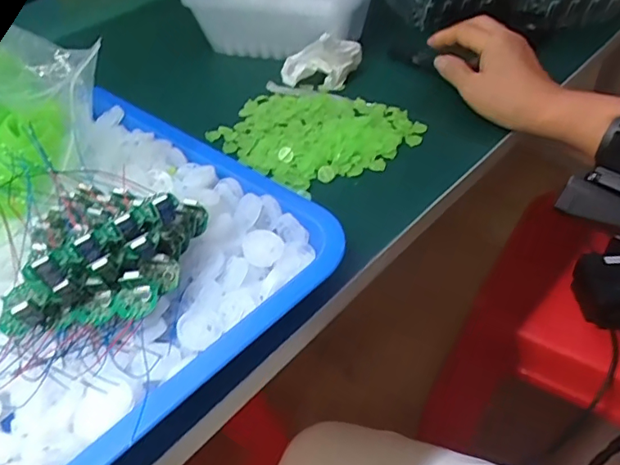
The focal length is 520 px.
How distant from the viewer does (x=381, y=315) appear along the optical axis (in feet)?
3.75

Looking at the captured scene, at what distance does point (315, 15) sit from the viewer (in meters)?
0.53

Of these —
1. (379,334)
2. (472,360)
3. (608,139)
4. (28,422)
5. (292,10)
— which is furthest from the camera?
(379,334)

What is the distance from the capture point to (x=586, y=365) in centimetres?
57.5

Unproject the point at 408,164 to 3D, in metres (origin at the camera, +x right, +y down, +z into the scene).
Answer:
(0.085, -0.059, 0.448)

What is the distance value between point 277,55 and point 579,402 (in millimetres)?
525

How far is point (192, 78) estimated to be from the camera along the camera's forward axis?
63.6cm

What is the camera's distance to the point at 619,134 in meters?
0.38

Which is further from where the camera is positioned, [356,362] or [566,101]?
[356,362]

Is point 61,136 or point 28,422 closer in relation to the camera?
point 28,422

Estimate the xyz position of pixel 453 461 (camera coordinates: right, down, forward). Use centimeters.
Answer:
(13.6, 21.7, 49.2)

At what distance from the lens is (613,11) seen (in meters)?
0.59

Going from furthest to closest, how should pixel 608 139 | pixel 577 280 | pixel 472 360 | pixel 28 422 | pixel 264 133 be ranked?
pixel 472 360, pixel 577 280, pixel 264 133, pixel 608 139, pixel 28 422

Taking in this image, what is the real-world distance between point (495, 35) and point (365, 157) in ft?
0.49

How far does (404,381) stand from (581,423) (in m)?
0.58

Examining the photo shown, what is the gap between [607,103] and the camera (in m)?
0.40

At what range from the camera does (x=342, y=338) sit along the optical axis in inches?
45.42

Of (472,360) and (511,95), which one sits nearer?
(511,95)

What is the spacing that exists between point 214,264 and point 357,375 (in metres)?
0.90

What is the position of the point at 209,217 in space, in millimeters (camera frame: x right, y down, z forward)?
(-70, -10, 360)

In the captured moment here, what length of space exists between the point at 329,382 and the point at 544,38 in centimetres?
83.6

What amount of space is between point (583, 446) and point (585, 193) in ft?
1.19

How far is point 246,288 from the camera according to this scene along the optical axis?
32.6 cm
